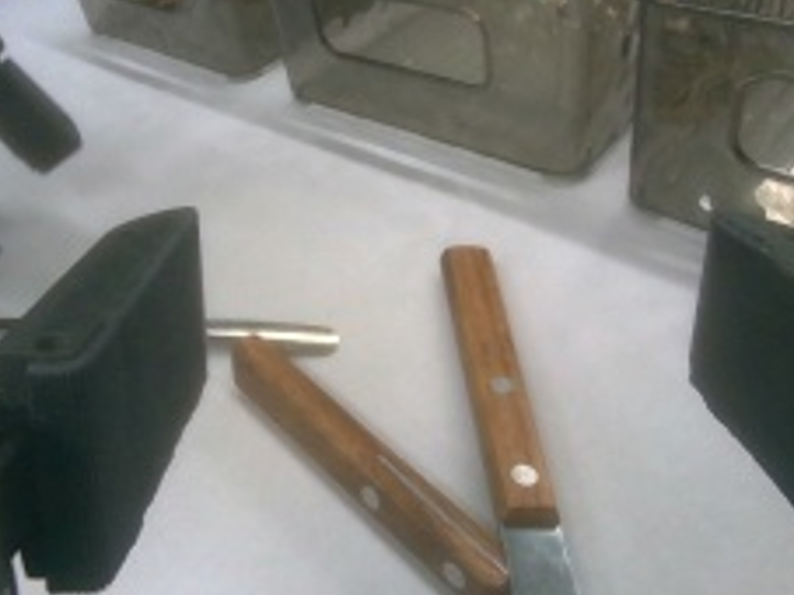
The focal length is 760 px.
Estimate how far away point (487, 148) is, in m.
0.29
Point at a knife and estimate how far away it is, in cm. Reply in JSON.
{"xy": [522, 491], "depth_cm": 16.6}
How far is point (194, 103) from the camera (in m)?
0.37
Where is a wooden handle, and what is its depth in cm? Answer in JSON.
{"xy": [456, 547], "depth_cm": 16.1}
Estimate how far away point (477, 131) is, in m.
0.29
